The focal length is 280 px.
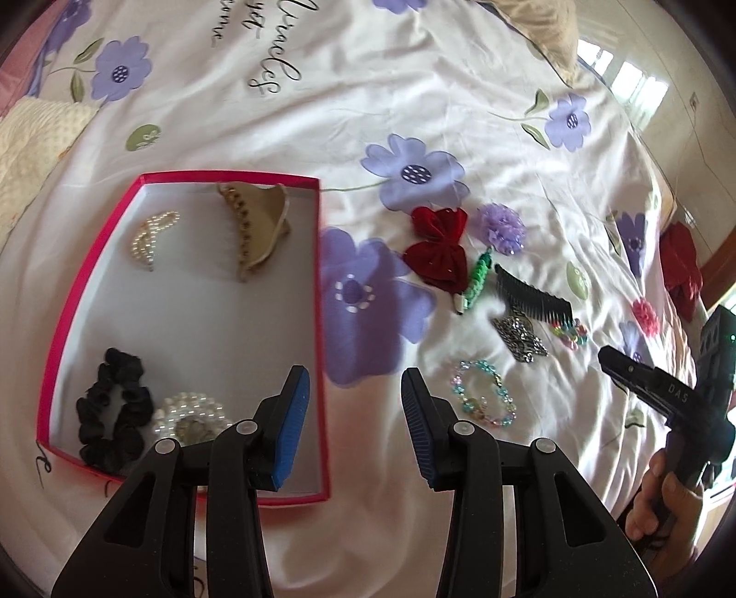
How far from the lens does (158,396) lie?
0.155 meters

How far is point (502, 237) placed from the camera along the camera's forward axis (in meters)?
0.322

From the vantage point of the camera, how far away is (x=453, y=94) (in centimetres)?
39.0

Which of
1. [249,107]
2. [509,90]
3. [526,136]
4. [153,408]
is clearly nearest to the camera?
[153,408]

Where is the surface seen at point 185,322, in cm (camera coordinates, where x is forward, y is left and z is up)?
(19.0, 13.0, -1.5)

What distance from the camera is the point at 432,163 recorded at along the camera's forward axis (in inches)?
14.87

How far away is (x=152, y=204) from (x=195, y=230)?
75mm

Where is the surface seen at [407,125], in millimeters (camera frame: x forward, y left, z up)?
(386, -84, 283)

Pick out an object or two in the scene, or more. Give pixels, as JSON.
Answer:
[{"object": "red box", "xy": [321, 295]}]

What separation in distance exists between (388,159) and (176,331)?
0.338 m

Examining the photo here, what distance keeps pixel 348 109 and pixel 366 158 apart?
0.096 metres

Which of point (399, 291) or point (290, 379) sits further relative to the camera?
point (399, 291)

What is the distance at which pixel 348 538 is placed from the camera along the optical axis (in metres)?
0.124

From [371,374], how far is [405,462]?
0.070 meters

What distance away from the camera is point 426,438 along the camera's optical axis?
0.078 meters

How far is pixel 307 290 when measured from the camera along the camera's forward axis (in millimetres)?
233

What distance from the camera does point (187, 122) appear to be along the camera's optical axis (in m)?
0.287

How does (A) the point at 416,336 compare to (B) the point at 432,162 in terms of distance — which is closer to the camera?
(A) the point at 416,336
